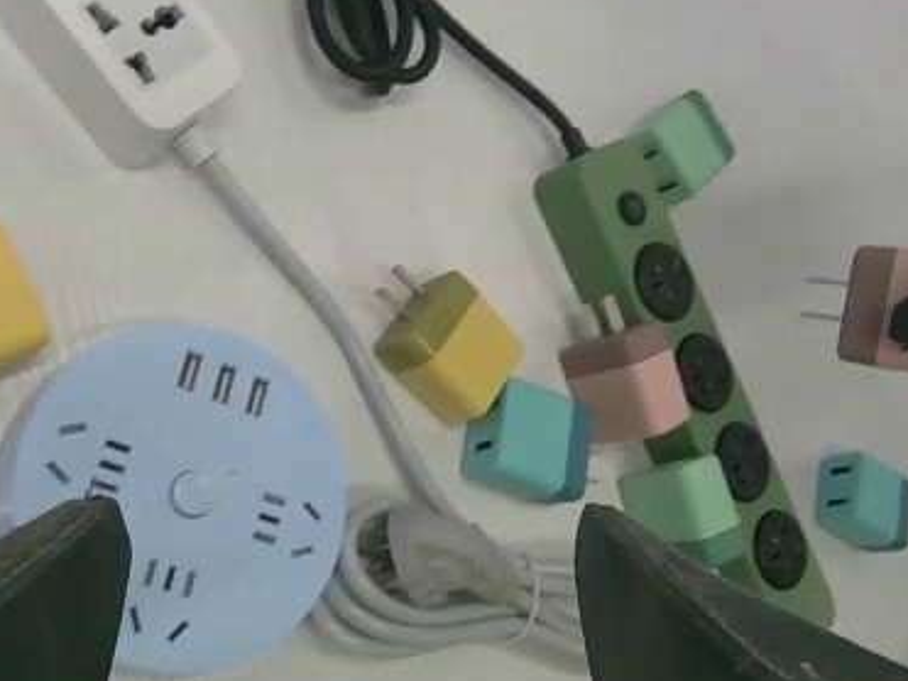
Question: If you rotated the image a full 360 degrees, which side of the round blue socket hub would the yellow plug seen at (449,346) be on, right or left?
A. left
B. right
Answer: B

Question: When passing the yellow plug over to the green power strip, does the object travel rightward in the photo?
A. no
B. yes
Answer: B

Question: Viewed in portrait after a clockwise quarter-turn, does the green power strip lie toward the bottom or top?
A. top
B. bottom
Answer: B

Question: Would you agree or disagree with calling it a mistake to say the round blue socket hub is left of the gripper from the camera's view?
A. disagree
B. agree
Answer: A

